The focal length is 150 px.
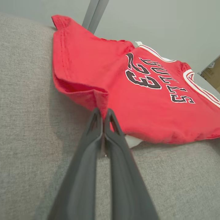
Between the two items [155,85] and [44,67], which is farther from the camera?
[155,85]

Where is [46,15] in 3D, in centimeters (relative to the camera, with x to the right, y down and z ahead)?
(-21.6, -32.4, 47.5)

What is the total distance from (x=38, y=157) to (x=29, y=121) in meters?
0.034

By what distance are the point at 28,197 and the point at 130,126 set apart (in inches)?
4.42

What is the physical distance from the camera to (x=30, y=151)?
0.370ft

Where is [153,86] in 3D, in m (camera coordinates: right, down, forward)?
(0.072, -0.040, 0.255)

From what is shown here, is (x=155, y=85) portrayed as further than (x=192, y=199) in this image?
Yes

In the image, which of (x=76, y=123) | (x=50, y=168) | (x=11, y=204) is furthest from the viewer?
(x=76, y=123)

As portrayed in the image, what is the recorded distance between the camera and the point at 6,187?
93 mm

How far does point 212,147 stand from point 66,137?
0.790 ft

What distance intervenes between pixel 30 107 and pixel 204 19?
2.949 ft

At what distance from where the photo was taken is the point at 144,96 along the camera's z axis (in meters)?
0.224

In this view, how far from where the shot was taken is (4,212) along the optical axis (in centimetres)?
8.6

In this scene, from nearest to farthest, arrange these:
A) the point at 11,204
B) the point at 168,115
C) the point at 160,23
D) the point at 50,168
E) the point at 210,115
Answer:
the point at 11,204 < the point at 50,168 < the point at 168,115 < the point at 210,115 < the point at 160,23

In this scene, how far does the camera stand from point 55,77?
0.162 meters

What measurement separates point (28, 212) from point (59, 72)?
0.440 ft

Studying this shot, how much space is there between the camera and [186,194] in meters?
0.168

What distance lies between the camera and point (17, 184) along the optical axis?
0.319ft

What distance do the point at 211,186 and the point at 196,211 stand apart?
51mm

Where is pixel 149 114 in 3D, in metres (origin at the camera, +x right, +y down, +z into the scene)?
(0.051, 0.005, 0.200)

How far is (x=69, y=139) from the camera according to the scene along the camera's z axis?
135 mm

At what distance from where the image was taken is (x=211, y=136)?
0.252 m

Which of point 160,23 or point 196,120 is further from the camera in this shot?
point 160,23
